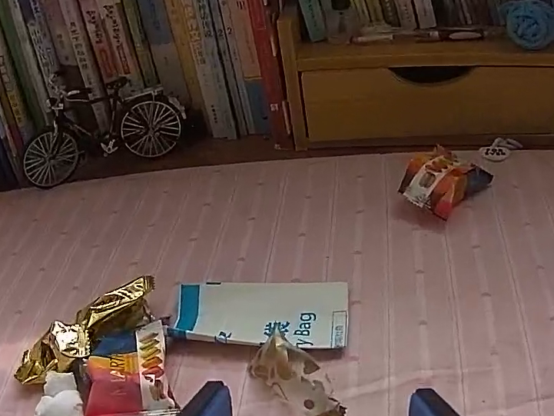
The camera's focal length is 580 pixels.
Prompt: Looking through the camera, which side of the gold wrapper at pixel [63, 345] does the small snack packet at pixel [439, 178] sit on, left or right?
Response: right

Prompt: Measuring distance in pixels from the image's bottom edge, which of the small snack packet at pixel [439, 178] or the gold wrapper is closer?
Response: the gold wrapper

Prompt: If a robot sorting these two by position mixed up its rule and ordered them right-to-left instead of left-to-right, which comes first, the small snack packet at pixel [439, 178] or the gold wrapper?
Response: the small snack packet

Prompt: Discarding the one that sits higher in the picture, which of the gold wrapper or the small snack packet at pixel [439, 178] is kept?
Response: the gold wrapper

